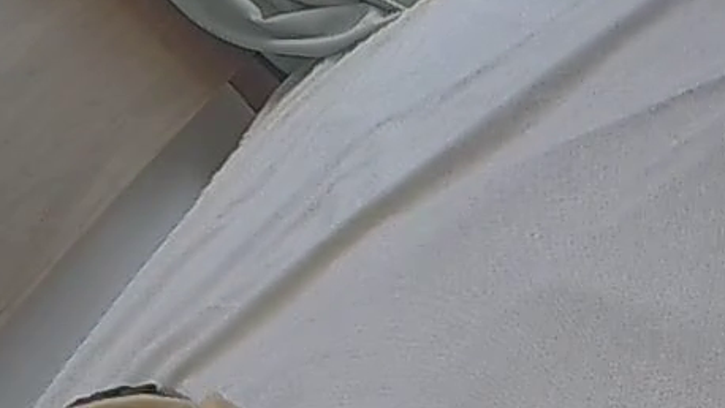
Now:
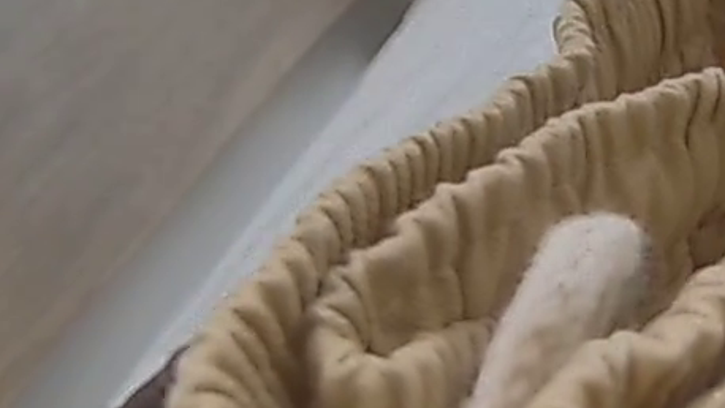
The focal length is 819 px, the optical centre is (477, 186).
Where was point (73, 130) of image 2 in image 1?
out of view
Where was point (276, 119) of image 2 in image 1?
[112, 237]
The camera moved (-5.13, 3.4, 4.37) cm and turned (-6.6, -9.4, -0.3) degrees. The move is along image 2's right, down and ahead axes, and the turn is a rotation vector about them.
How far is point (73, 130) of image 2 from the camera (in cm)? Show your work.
In image 1: out of view, so can't triangulate
Depth ≈ 100.4 cm
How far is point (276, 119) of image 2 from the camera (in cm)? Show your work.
In image 1: (112, 237)
Lens distortion: too large to triangulate
Depth ≈ 122.0 cm
